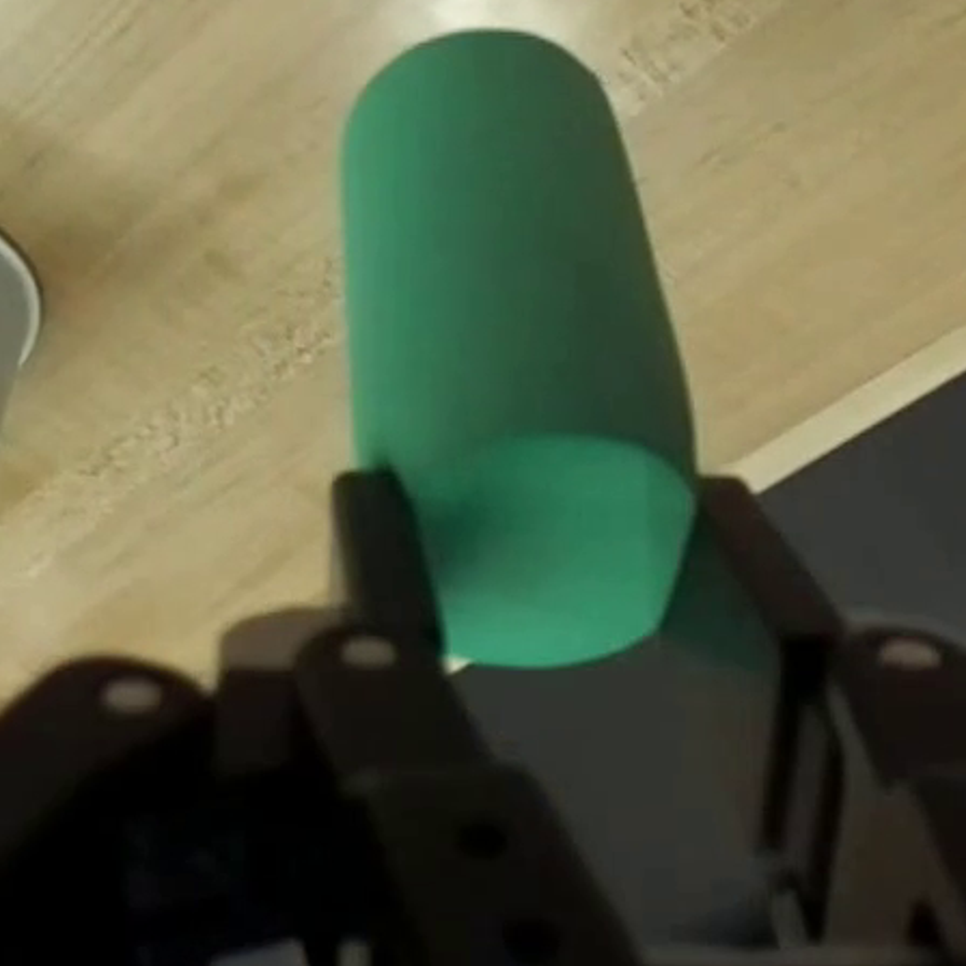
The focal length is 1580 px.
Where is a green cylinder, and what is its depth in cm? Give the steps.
Position in the image: (516, 371)
Opposite edges: (348, 362), (674, 335)
Size in the image = √((674 - 348)² + (362 - 335)²) = 327 px
Physical size ≈ 3.6 cm
Distance = focal length · physical size / size in the image = 1580 · 3.6 / 327 = 17.4 cm
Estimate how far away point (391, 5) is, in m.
0.403
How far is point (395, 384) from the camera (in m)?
0.170
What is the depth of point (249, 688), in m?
0.129
